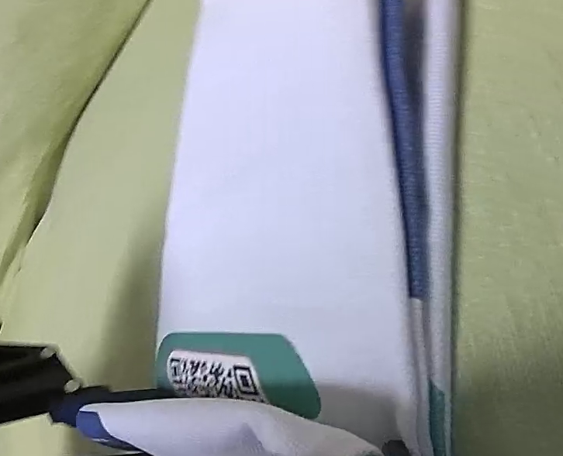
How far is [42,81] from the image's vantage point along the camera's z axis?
0.56 metres

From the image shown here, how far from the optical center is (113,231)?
1.456 feet

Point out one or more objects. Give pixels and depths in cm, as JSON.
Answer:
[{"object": "bag", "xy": [283, 169], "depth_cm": 21.2}]

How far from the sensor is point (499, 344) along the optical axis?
0.15 meters

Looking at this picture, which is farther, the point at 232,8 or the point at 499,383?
the point at 232,8

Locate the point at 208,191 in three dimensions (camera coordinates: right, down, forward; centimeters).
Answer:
(-3.1, -1.6, 25.0)

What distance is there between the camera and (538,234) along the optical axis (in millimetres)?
147

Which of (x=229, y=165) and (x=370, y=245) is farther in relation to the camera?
(x=229, y=165)

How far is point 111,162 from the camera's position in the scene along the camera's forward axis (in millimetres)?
499

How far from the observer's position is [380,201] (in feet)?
0.57

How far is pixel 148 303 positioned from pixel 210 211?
0.414 ft

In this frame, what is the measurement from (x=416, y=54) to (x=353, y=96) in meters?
0.03

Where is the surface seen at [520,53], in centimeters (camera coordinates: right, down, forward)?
(7.1, -5.6, 16.5)

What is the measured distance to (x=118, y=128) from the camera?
50.7 centimetres

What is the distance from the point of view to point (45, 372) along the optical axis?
300mm

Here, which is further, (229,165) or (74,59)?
(74,59)

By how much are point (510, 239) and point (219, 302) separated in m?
0.12

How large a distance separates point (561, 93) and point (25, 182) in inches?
27.06
